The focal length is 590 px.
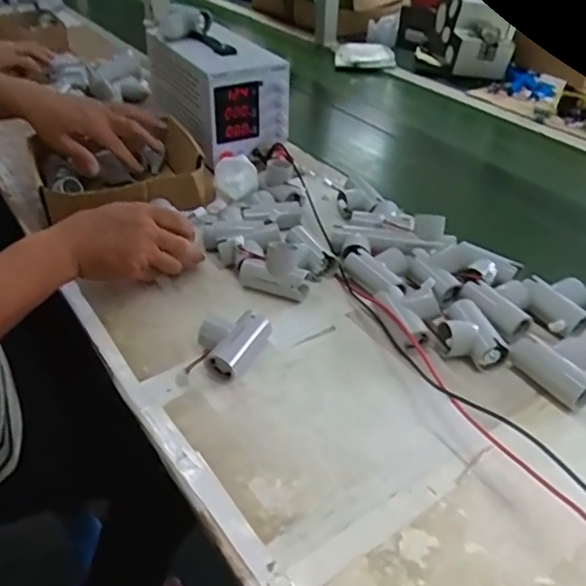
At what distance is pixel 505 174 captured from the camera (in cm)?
144.5

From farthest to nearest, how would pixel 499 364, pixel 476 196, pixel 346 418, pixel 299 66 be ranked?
pixel 299 66, pixel 476 196, pixel 499 364, pixel 346 418

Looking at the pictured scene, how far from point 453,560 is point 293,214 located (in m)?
0.46

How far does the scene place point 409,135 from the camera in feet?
4.98

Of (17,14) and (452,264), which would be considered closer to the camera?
(452,264)

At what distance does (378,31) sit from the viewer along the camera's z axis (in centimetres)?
145.3

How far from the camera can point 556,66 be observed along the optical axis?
50.33 inches

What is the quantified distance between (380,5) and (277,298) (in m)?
1.22

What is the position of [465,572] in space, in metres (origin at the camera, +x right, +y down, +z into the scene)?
(0.120, 0.195, 0.409)

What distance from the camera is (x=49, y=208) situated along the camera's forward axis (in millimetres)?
735

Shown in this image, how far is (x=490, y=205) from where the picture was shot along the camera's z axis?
1529 millimetres

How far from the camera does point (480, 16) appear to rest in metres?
1.25

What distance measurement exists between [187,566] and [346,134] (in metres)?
1.10

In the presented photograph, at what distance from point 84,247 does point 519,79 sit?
3.392ft

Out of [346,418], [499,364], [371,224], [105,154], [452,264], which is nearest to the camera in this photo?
[346,418]

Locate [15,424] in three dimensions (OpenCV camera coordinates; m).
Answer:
(-0.338, 0.161, 0.716)

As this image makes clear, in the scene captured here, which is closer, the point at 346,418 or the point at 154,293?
the point at 346,418

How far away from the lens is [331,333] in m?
0.61

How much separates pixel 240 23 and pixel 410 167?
63.8 centimetres

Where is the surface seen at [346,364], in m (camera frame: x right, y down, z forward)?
(0.054, 0.071, 0.584)

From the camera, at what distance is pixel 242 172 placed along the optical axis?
0.81m

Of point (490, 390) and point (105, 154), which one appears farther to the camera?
point (105, 154)

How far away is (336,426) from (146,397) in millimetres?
176
